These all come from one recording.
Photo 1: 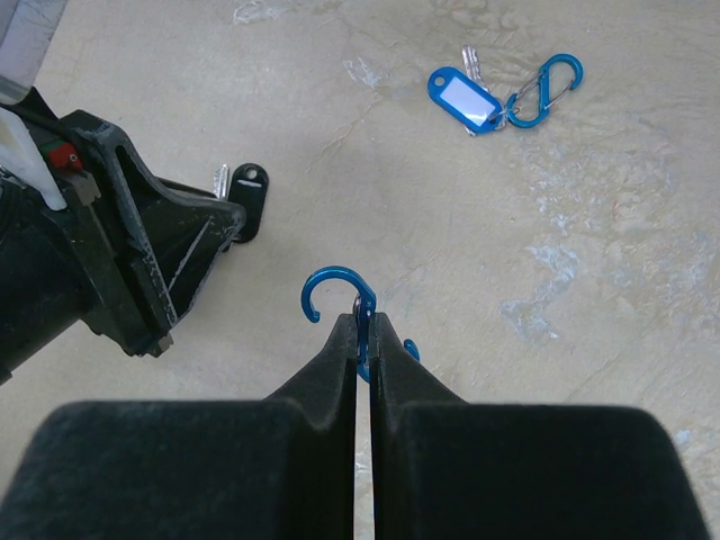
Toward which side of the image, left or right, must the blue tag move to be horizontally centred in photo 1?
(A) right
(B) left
(B) left
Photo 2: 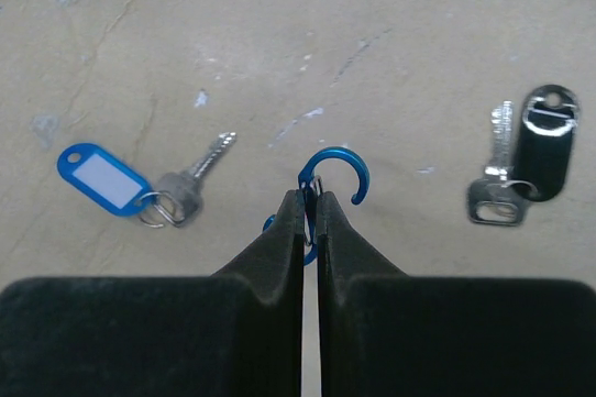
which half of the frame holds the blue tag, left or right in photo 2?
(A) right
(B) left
(B) left
